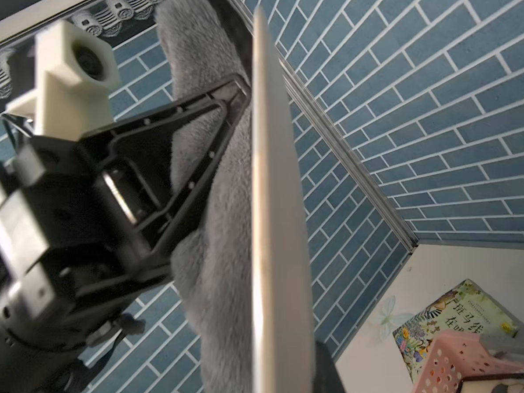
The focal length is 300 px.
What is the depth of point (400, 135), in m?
0.656
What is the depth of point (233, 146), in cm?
12.2
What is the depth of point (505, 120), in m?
0.472
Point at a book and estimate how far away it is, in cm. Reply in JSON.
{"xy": [467, 311], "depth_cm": 54.9}
